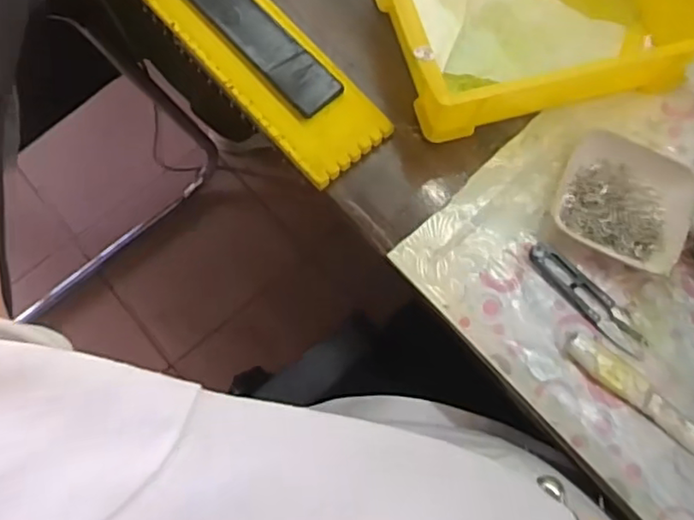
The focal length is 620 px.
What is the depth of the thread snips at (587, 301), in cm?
46.0
